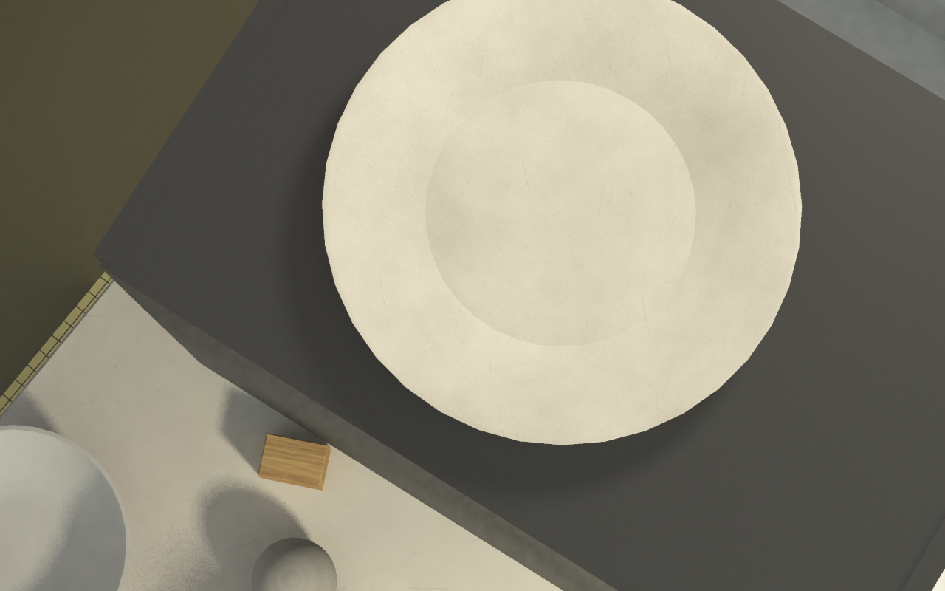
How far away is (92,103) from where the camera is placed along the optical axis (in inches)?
69.94

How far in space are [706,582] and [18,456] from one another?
1.923 feet

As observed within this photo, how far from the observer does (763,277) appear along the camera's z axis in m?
1.071

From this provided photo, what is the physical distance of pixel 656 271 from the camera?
1.086m

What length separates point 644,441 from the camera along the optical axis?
1077mm

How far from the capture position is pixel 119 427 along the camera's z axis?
1.491m

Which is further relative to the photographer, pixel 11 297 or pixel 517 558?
pixel 11 297

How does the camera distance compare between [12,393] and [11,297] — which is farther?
[12,393]

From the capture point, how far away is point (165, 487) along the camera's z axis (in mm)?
1485

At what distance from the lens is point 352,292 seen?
1.067 meters

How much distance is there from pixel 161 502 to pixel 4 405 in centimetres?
71.7

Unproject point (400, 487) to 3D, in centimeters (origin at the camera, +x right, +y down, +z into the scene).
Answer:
(-4.8, 12.9, 145.9)

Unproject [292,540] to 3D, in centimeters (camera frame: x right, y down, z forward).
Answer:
(-12.0, 16.3, 144.0)

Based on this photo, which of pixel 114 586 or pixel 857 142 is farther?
pixel 114 586

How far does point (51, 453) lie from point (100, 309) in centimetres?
10.8

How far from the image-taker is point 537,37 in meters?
1.096

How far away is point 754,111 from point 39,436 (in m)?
0.599
